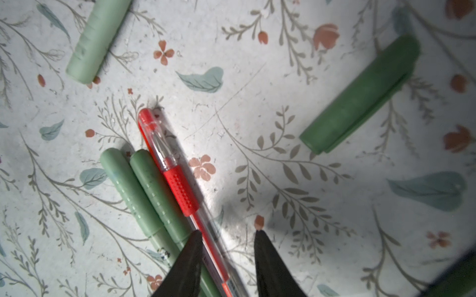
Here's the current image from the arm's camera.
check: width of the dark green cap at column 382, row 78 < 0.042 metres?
yes
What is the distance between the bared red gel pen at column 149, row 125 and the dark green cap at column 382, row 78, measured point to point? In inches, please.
4.6
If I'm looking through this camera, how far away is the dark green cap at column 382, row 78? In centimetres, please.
7.2
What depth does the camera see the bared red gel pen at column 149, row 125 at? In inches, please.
3.9
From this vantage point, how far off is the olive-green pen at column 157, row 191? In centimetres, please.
10.0
